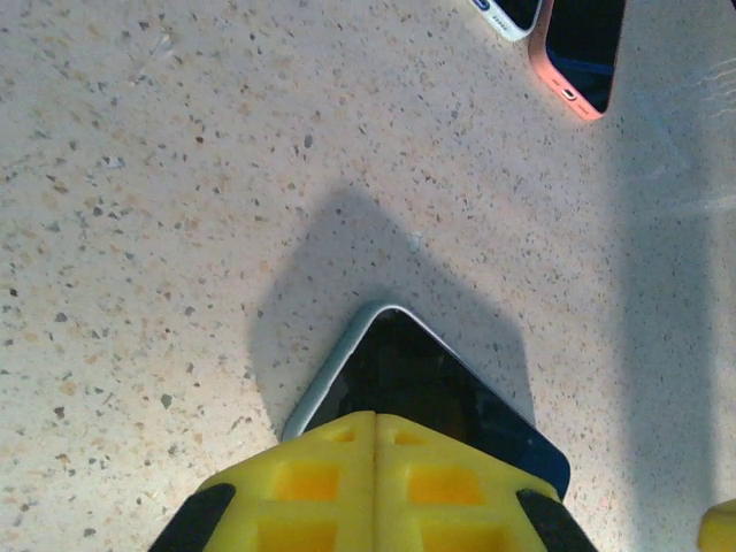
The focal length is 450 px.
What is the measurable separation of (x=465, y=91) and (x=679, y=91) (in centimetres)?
27.1

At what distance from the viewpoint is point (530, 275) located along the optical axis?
248 millimetres

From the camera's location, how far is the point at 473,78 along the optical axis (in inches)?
9.03

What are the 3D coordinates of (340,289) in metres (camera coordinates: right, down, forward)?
(-0.011, 0.005, 0.178)

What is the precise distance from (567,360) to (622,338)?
6.7 cm

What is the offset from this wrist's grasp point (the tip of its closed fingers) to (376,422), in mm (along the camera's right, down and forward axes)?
(0, -7, -9)

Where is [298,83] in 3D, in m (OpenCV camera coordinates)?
(-0.027, -0.074, 0.173)

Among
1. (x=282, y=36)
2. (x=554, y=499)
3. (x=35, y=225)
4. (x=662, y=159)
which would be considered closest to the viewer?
(x=554, y=499)

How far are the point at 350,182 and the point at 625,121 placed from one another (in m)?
0.25

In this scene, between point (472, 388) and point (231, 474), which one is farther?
point (472, 388)

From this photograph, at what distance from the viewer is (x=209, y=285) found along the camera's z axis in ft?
0.49

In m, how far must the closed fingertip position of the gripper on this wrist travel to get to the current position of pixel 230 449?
0.08

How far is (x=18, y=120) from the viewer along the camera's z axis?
0.12m

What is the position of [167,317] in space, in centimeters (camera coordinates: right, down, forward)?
(-6.4, 1.4, 14.2)

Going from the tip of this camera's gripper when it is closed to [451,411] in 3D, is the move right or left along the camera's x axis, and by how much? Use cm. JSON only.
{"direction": "right", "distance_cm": 3.5}

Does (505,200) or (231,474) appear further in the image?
(505,200)

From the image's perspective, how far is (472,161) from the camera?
0.740ft

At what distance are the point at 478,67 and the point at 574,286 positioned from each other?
0.14 meters

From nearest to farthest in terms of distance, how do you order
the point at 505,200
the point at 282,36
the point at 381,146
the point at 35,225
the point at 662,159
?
1. the point at 35,225
2. the point at 282,36
3. the point at 381,146
4. the point at 505,200
5. the point at 662,159

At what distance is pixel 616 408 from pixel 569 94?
203mm

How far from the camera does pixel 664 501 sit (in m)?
0.32

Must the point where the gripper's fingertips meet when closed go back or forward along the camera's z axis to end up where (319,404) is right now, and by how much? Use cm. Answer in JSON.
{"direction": "forward", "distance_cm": 6.8}

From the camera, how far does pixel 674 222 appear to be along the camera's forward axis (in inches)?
14.10

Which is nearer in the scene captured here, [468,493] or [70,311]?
[468,493]

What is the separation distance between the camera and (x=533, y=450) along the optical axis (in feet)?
0.72

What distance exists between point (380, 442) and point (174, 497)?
99mm

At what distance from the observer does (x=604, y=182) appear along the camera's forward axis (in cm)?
29.8
